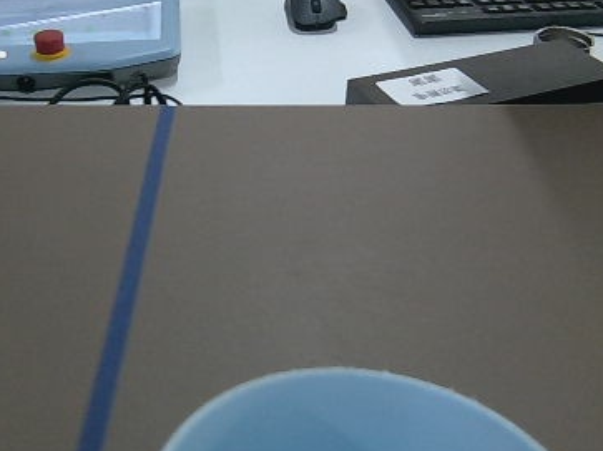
Q1. What depth does the camera see point [354, 151] at? Use a full sentence.
A1. The estimated depth of point [354, 151] from the camera is 449 mm.

Q2. From this vantage point, how far off is point [14, 370]? Use a full sentence.
A2. The distance between the lens and point [14, 370] is 298 mm.

Q3. Tell me the distance from the viewpoint to point [346, 350]. Use a full sentence.
A3. In camera coordinates, point [346, 350] has a depth of 316 mm.

